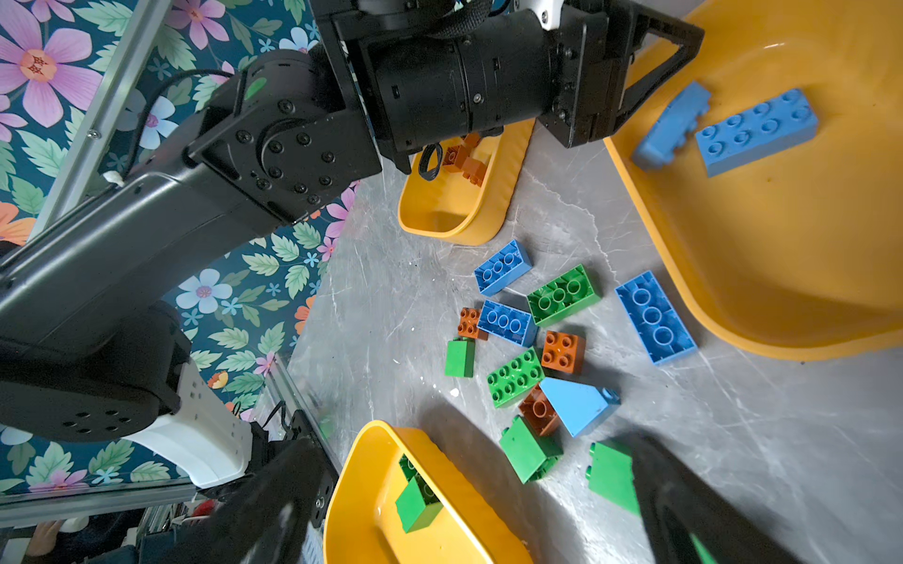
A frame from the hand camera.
What would the stray green brick at (x=512, y=380) measure tip to tip? Answer in m. Number only. 0.058
